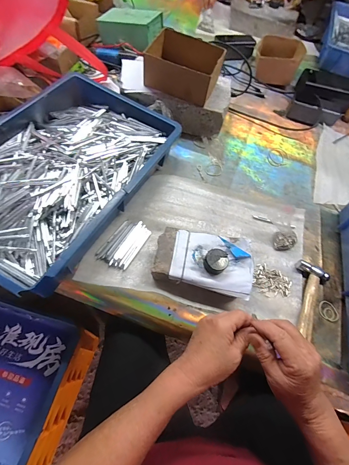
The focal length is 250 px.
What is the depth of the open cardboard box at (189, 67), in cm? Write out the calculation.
Edges: (143, 51), (217, 79)
Physical size ~ 17.7 cm
Apparent size = sqrt((217 - 143)**2 + (79 - 51)**2) = 79 px
Distance from the camera = focal length * physical size / apparent size = 250 * 17.7 / 79 = 56.0 cm
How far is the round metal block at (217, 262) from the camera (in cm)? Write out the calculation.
Edges: (216, 248), (216, 275)
Physical size ~ 4.5 cm
Apparent size = 275 - 248 = 27 px
Distance from the camera = focal length * physical size / apparent size = 250 * 4.5 / 27 = 41.7 cm
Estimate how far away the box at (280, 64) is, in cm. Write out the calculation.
Edges: (280, 36), (280, 87)
Physical size ~ 15.7 cm
Apparent size = 87 - 36 = 51 px
Distance from the camera = focal length * physical size / apparent size = 250 * 15.7 / 51 = 77.0 cm
